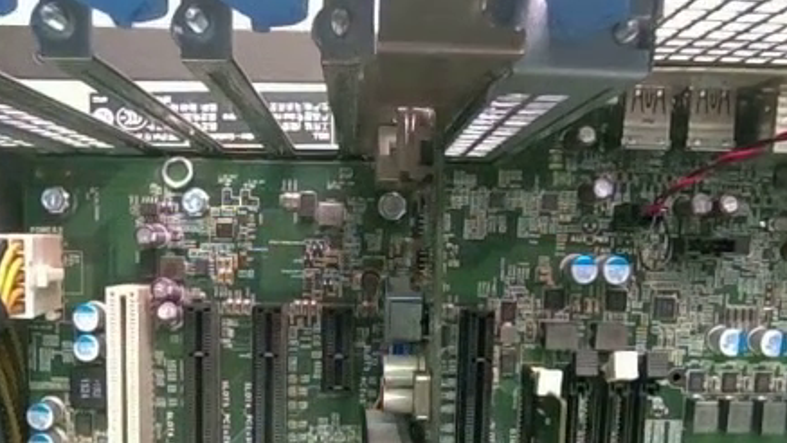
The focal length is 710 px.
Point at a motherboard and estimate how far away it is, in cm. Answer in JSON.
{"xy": [312, 371], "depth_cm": 21.5}
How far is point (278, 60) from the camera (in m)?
0.111
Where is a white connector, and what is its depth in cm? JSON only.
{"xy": [128, 303], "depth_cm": 20.0}
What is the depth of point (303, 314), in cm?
21.3
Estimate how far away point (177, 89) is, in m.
0.128
